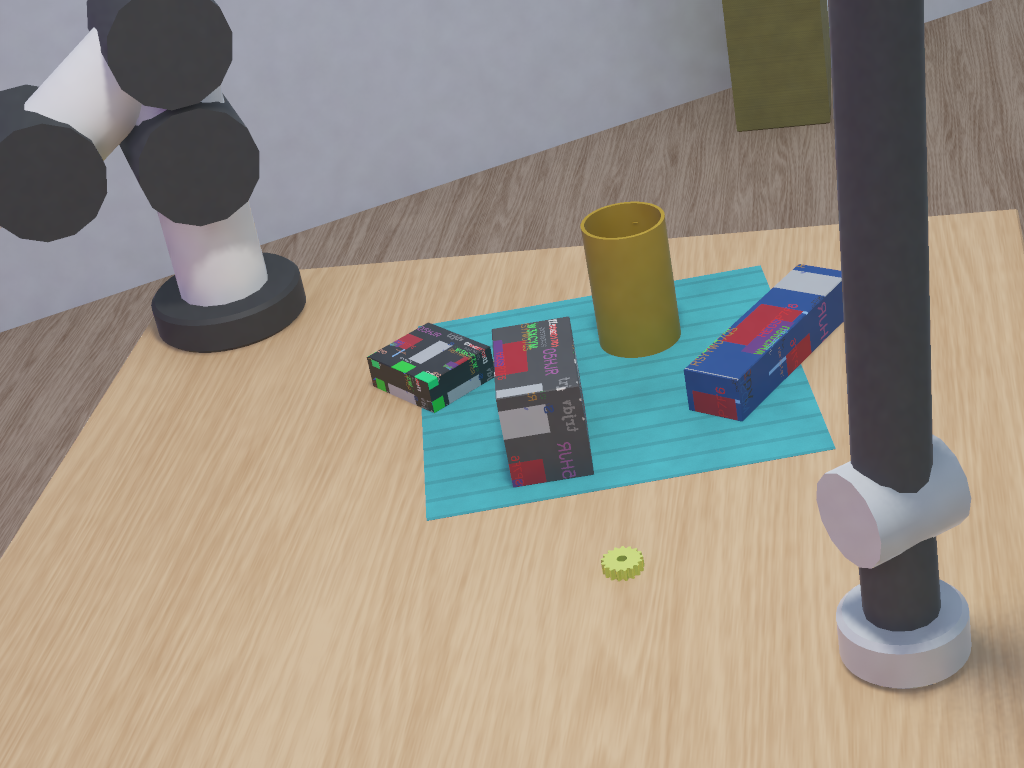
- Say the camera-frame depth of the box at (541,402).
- Roughly 144 centimetres.
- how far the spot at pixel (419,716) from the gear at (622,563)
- I'd say 19 centimetres.
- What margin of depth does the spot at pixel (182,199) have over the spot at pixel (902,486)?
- Roughly 55 centimetres farther from the camera.
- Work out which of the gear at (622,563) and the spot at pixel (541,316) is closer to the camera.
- It's the gear at (622,563).
